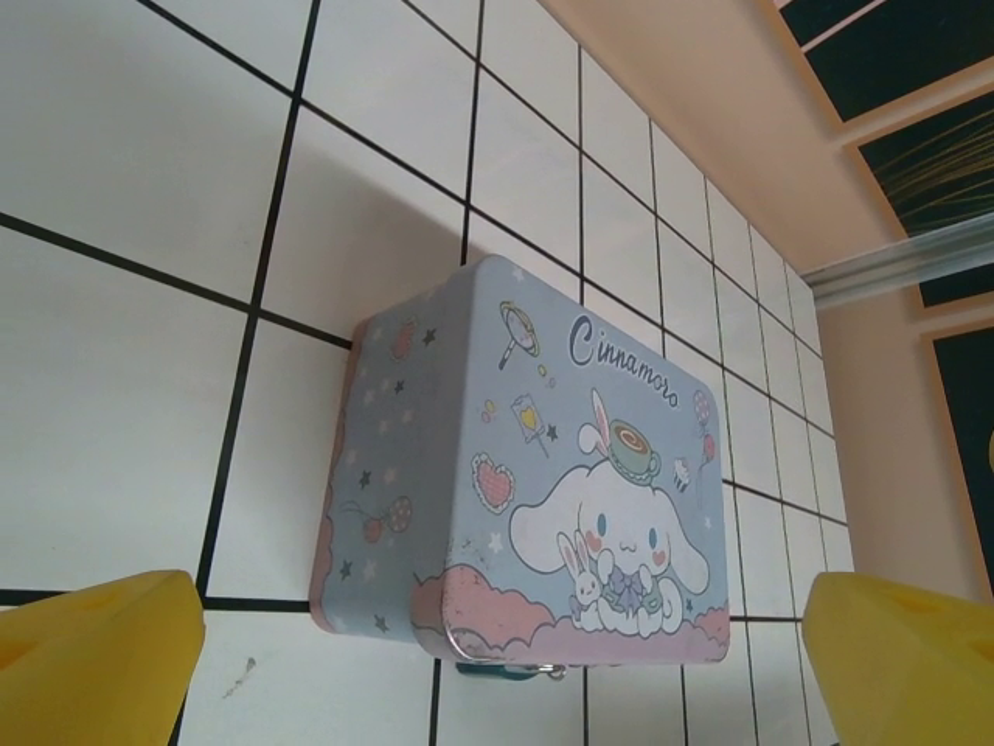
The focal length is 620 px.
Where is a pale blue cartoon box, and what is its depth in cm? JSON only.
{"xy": [522, 501], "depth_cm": 19.5}
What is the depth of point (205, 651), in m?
0.19
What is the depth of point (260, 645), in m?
0.20
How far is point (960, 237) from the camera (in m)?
0.71
